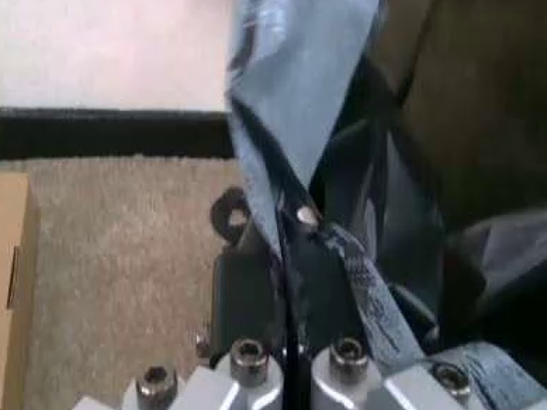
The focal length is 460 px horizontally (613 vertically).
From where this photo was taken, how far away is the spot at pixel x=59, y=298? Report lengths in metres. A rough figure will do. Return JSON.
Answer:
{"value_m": 0.42}
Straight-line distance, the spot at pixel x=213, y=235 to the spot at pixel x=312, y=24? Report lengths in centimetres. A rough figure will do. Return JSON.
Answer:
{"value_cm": 39}
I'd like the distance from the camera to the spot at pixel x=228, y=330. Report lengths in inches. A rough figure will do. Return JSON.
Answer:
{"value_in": 4}
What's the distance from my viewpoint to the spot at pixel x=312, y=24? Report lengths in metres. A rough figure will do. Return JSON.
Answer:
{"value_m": 0.14}
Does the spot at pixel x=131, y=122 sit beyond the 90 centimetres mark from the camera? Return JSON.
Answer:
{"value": false}
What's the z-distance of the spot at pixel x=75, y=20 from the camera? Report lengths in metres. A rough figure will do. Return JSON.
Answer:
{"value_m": 0.44}
